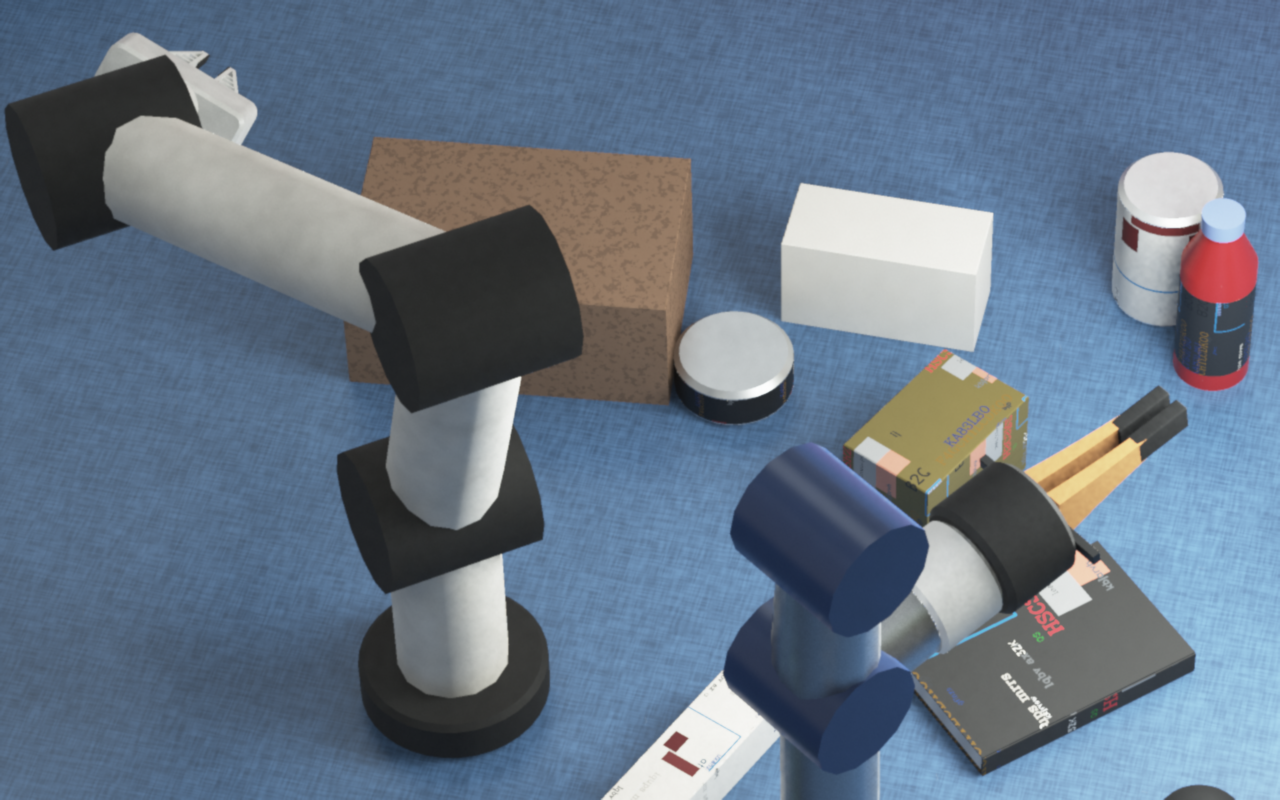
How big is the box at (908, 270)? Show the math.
Physical span ≈ 15.1 cm
Opposite edges: (781, 251), (989, 283)
Span in pixels = √((989 - 781)² + (283 - 251)²) = 210 px
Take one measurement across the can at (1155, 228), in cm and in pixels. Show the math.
Physical span ≈ 12.3 cm
Opposite edges: (1125, 312), (1183, 154)
Span in pixels = √((1183 - 1125)² + (312 - 154)²) = 168 px
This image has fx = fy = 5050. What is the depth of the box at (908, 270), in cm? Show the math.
Depth = focal length · physical span / span in pixels = 5050 · 15.1 / 210 = 363.1 cm
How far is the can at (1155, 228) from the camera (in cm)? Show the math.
Depth = focal length · physical span / span in pixels = 5050 · 12.3 / 168 = 369.7 cm
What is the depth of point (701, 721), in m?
3.344
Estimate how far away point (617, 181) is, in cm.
359.7
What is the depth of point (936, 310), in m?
3.590
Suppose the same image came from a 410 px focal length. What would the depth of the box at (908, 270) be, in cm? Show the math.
Depth = focal length · physical span / span in pixels = 410 · 15.1 / 210 = 29.5 cm
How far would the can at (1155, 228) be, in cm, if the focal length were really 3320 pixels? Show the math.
Depth = focal length · physical span / span in pixels = 3320 · 12.3 / 168 = 243.1 cm
